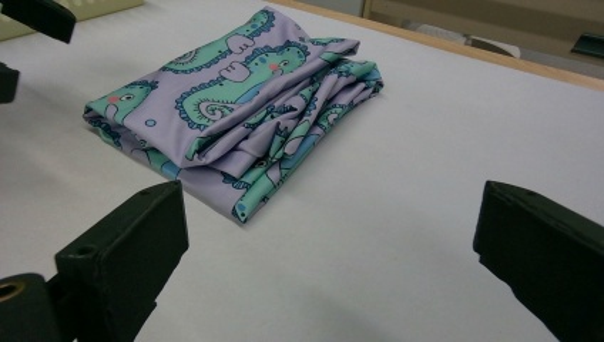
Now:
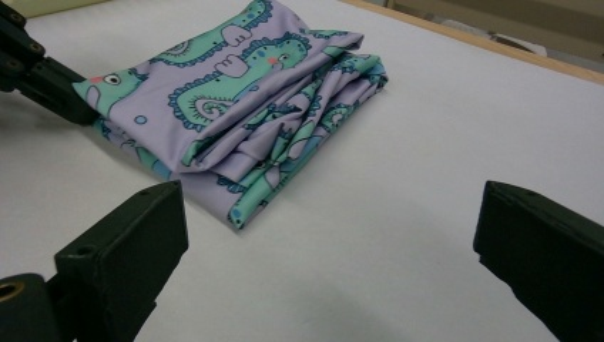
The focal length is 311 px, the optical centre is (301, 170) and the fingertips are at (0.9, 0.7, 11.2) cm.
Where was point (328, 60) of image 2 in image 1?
[325, 65]
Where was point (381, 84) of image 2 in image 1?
[376, 89]
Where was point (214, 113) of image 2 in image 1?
[216, 114]
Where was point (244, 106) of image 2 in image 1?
[246, 108]
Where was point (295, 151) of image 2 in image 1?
[291, 148]
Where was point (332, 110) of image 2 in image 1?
[328, 110]
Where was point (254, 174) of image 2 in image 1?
[256, 172]
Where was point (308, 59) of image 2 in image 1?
[306, 64]
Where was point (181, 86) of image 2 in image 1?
[187, 90]
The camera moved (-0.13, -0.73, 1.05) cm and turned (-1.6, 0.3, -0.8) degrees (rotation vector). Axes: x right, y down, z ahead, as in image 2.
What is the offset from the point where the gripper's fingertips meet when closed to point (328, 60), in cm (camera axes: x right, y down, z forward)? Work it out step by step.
In image 1: (325, 65)
Lens distortion: small
With the camera's turn undone = (325, 65) rotated by (1.6, -0.3, 0.8) degrees = (325, 56)
Shift in y = 56 - 60 = -4 px, too small to triangulate
Depth by eye ≈ 23.5 cm
Right of the camera = (x - centre x) * depth / focal length = (328 - 301) * 23.5 / 311 = 2.0 cm
Down from the camera = (y - centre y) * depth / focal length = (60 - 170) * 23.5 / 311 = -8.3 cm
Offset = (right, down, depth) - fingertips = (2.0, -8.3, 23.5) - (0.9, 0.7, 11.2) = (1.1, -9.0, 12.3) cm
Between the fingers? no
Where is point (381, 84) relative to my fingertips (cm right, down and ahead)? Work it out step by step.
In image 1: (376, 89)
Lens distortion: small
With the camera's turn undone = (376, 89) rotated by (1.6, -0.3, 0.8) degrees = (376, 81)
Shift in x = 376 - 381 = -5 px, too small to triangulate
Depth by eye ≈ 25.8 cm
Right of the camera = (x - centre x) * depth / focal length = (381 - 301) * 25.8 / 311 = 6.6 cm
Down from the camera = (y - centre y) * depth / focal length = (84 - 170) * 25.8 / 311 = -7.1 cm
Offset = (right, down, depth) - fingertips = (6.6, -7.1, 25.8) - (0.9, 0.7, 11.2) = (5.7, -7.8, 14.6) cm
Between the fingers? no
